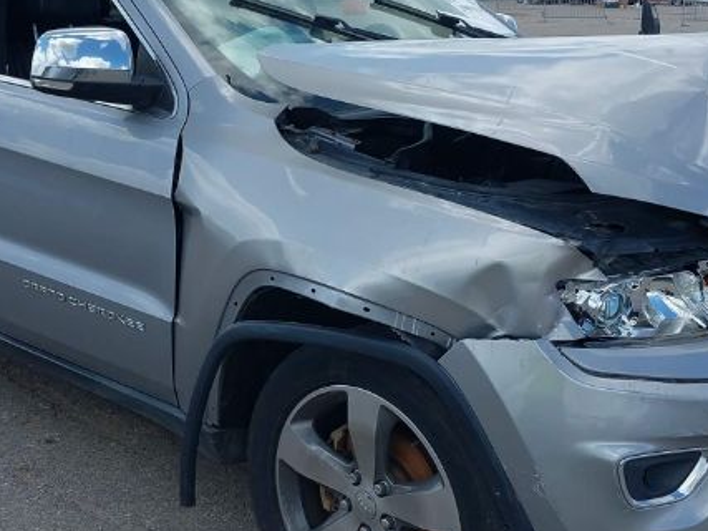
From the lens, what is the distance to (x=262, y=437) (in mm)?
3284

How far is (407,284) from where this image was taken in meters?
2.91

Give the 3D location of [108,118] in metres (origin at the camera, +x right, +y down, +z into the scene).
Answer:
(-0.72, -0.43, 3.70)

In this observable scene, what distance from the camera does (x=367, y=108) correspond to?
328 centimetres

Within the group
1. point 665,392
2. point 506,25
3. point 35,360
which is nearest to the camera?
point 665,392

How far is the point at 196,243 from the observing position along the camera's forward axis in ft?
11.2

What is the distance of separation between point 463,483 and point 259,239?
31.8 inches

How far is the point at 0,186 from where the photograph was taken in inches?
160

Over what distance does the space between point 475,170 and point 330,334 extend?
2.27 feet

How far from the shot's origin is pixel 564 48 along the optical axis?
3167 millimetres

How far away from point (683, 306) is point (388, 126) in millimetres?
992

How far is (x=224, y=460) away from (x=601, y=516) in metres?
1.14

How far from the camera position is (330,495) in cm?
328

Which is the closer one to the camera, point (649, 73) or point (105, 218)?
point (649, 73)

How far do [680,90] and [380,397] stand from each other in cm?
98

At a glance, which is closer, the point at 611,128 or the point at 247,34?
the point at 611,128

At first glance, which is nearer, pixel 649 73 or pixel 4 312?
pixel 649 73

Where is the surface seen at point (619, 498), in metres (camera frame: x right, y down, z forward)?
(0.56, 0.49, 2.74)

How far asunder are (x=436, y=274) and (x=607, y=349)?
401mm

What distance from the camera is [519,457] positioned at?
2.77m

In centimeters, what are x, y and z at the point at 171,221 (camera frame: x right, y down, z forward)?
(-51, -12, 350)

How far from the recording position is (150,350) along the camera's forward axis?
3.64m

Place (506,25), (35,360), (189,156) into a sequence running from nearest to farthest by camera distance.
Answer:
(189,156)
(35,360)
(506,25)
